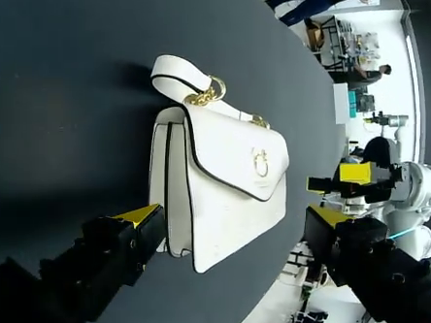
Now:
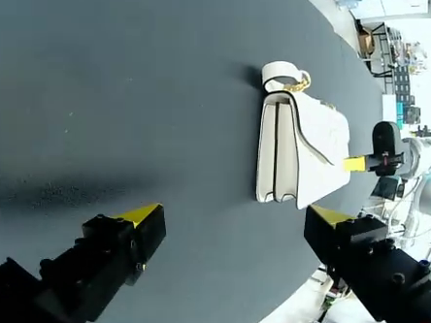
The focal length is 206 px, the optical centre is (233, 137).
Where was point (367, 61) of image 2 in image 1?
[317, 54]
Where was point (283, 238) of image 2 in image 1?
hidden
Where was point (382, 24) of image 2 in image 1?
[332, 18]
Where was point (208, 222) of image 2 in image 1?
hidden
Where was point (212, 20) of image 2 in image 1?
[113, 3]
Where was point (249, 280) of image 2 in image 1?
[200, 300]
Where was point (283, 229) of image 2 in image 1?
hidden
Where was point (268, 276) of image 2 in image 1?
[222, 292]
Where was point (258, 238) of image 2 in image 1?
hidden
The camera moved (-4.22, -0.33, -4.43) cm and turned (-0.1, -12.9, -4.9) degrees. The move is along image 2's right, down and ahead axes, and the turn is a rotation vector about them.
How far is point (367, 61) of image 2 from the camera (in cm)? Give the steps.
Same point in image 1: (317, 54)
Lens distortion: too large to triangulate
Estimated depth: about 432.0 cm
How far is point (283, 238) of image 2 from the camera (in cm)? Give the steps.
Same point in image 1: hidden, so can't triangulate
Estimated depth: about 32.1 cm
